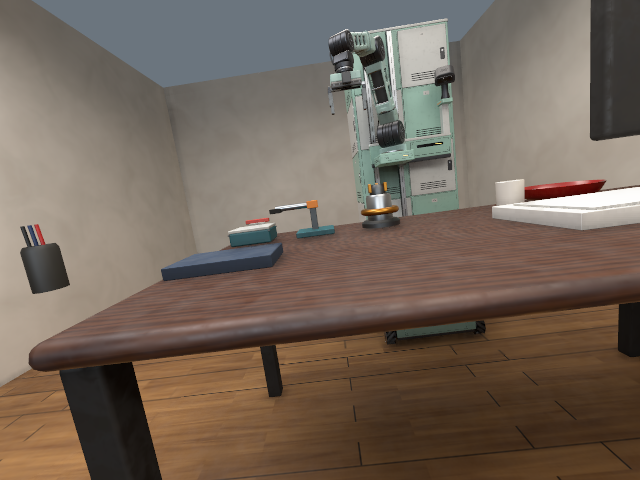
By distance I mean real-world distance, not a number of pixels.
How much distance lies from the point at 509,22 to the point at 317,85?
2.29m

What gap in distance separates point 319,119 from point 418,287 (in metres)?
4.19

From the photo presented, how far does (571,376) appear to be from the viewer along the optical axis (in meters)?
1.18

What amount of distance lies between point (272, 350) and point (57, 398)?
128.3cm

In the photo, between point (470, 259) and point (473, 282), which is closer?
point (473, 282)

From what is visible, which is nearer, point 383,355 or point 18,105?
point 383,355

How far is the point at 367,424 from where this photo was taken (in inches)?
42.73

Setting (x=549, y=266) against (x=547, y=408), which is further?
(x=547, y=408)

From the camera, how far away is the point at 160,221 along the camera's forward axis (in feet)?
11.89

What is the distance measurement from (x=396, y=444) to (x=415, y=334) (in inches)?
25.79

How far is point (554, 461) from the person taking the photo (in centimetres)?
85.6

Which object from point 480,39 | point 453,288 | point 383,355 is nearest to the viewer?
point 453,288

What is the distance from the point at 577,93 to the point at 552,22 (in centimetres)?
70.2

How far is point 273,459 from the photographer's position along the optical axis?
3.256ft

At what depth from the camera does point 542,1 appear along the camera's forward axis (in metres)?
2.52

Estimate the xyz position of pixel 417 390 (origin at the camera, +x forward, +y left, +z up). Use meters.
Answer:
(1.227, -0.419, -0.646)

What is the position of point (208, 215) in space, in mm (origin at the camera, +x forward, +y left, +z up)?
(4395, 1716, 377)

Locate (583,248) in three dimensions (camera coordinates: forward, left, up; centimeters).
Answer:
(43.9, -40.5, -1.3)

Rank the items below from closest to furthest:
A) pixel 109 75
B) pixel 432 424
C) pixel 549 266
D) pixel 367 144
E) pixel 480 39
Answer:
pixel 549 266 < pixel 432 424 < pixel 367 144 < pixel 109 75 < pixel 480 39

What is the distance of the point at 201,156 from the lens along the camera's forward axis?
4261 millimetres

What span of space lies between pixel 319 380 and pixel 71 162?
2.73m

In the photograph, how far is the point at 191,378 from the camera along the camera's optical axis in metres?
1.55

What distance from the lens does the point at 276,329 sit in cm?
33.8
